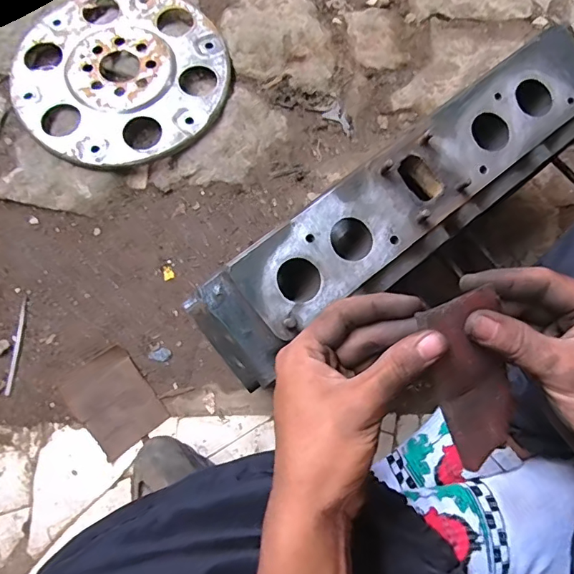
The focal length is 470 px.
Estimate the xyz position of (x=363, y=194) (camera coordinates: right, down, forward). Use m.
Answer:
(0.062, -0.075, 0.382)

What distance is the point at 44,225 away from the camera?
556mm

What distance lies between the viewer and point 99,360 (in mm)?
518

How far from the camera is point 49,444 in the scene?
0.498 meters

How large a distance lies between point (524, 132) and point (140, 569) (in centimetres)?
43.9

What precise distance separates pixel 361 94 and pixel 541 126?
0.889 feet

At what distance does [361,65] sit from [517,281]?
18.48 inches

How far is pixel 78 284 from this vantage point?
0.541 meters

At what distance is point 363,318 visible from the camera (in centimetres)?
29.5

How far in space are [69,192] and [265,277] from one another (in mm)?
318

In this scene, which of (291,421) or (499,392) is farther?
(499,392)

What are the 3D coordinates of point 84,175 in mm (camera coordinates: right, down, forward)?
(-239, -131, 563)

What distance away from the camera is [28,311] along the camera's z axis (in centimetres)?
53.5

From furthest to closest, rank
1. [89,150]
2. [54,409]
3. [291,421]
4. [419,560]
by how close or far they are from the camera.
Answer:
[89,150] → [54,409] → [419,560] → [291,421]

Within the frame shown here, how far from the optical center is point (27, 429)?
499 millimetres

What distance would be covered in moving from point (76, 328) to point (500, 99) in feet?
1.582

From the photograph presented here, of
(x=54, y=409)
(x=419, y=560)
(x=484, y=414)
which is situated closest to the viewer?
(x=484, y=414)

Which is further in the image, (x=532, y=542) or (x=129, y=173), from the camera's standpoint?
(x=129, y=173)

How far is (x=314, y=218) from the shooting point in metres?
0.377

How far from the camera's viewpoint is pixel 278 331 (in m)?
0.364

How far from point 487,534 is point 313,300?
0.231 m

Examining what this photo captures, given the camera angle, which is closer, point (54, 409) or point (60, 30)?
point (54, 409)

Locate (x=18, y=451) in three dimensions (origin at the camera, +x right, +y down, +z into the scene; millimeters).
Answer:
(-273, 168, 494)
